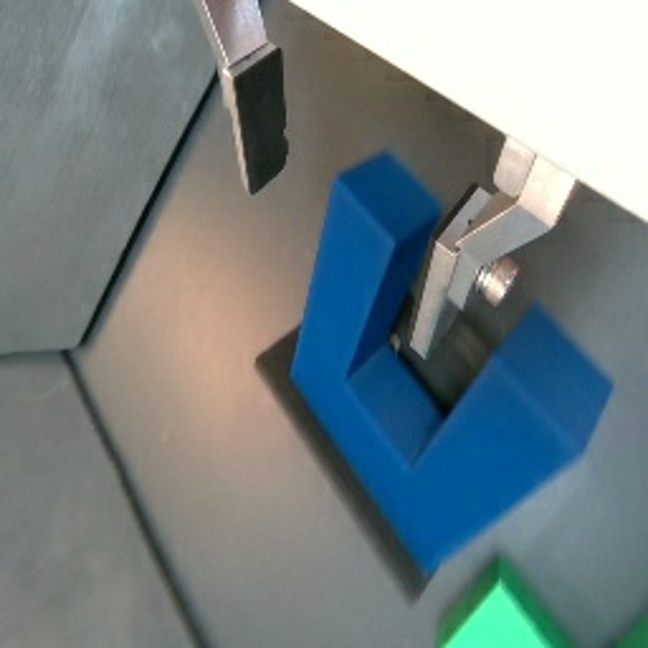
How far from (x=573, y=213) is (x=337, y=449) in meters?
0.145

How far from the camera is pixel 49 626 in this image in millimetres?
254

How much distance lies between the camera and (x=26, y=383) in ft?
1.058

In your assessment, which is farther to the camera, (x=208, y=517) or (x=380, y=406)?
(x=208, y=517)

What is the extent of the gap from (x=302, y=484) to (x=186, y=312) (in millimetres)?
127

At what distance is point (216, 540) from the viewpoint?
0.268 m

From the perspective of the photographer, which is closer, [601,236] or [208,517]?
[601,236]

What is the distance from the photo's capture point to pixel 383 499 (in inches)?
7.39

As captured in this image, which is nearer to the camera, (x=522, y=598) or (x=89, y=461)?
(x=522, y=598)

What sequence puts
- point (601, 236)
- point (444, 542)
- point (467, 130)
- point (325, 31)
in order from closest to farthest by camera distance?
1. point (444, 542)
2. point (601, 236)
3. point (467, 130)
4. point (325, 31)

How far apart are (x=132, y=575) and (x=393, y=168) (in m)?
0.267

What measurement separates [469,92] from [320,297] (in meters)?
0.112

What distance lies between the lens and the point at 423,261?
22.1cm

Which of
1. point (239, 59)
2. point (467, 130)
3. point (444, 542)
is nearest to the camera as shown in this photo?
point (239, 59)

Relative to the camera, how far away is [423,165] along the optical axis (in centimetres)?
22.2

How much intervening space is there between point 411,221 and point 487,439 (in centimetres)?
6.0

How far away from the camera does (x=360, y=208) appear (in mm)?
136

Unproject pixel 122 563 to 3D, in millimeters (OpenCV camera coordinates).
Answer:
(-137, 127, 277)

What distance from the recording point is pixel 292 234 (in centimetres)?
25.5

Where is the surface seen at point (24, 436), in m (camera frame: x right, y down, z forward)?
(-0.227, 0.066, 0.303)

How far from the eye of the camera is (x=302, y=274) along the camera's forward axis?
251 millimetres

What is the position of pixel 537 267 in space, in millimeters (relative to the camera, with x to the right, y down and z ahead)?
(110, -21, 196)

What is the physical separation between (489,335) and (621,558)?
0.093 meters
